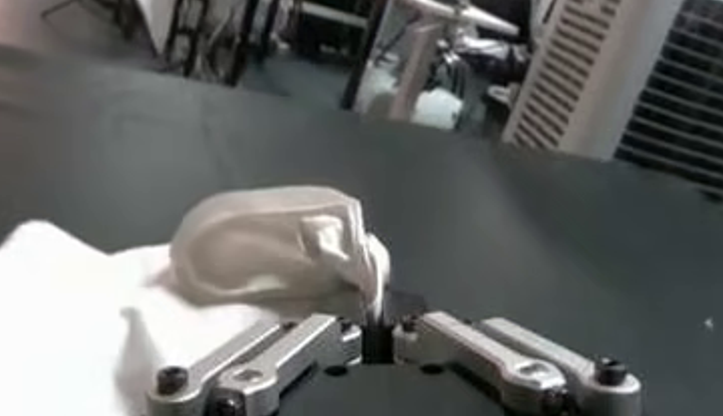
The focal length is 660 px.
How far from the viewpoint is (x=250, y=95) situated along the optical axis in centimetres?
60.9

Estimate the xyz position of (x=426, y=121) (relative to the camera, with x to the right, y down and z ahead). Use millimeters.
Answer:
(301, -402, 3047)

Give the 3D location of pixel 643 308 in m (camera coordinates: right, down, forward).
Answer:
(0.209, 0.073, 0.501)

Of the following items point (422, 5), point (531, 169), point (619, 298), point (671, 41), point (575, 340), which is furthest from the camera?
point (422, 5)

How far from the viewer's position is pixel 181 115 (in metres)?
0.518

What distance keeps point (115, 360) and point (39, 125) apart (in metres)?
0.231

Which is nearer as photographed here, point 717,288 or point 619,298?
point 619,298

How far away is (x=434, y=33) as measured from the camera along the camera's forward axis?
1774 millimetres

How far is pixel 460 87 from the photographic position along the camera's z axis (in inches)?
132.92

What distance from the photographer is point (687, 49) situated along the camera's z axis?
1297 millimetres

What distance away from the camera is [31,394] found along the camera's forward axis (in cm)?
23.3

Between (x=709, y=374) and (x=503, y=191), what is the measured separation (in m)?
0.231

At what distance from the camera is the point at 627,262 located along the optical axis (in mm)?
567

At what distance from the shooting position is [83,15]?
330.2 centimetres

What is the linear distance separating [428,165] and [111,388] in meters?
0.405

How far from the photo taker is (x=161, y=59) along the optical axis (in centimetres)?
310.4

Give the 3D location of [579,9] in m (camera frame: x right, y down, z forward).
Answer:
(0.501, -0.457, 1.492)

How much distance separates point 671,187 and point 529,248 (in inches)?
15.45

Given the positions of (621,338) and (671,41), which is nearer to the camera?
(621,338)

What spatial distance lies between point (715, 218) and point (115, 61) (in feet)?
8.775

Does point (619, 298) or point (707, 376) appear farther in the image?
point (619, 298)

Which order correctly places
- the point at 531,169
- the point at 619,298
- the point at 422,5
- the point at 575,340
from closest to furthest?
the point at 575,340, the point at 619,298, the point at 531,169, the point at 422,5

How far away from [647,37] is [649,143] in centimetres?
22.6
